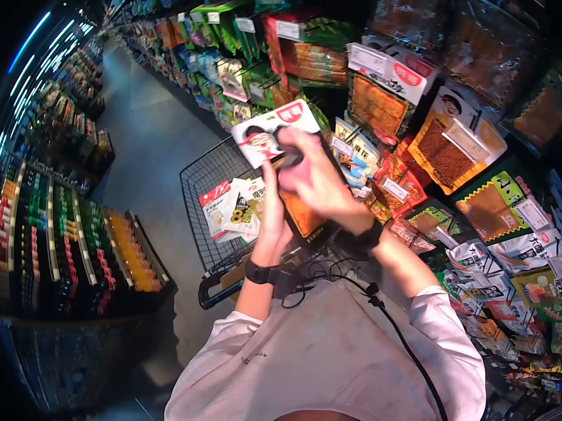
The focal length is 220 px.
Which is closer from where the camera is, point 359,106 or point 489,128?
point 489,128

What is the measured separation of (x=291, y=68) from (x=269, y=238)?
60.1 centimetres

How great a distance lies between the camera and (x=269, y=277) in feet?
1.202

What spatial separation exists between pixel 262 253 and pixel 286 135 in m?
0.205

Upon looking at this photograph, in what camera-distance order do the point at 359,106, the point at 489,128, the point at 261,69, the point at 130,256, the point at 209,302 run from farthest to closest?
the point at 130,256, the point at 261,69, the point at 209,302, the point at 359,106, the point at 489,128

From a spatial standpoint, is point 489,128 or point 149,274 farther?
point 149,274

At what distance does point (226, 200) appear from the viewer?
3.161ft

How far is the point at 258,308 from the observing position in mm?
376

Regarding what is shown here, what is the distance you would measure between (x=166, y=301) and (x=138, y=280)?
0.388m

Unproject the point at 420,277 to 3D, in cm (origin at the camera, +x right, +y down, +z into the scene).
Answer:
(25.4, 12.4, 32.4)

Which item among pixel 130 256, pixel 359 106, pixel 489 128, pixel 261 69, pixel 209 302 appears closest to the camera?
pixel 489 128

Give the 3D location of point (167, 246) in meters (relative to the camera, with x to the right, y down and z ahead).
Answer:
(-1.090, 0.336, 1.841)

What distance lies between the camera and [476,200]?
0.352 m

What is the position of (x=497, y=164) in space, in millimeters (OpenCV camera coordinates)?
(421, -97, 255)

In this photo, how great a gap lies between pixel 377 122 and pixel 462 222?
0.376 metres

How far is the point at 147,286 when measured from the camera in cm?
137.5

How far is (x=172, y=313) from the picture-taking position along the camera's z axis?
1581 mm

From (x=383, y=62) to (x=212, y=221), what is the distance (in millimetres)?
901

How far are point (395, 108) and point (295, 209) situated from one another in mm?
306

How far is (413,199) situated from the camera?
0.570 m

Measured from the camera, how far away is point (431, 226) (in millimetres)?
640

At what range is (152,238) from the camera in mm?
1900
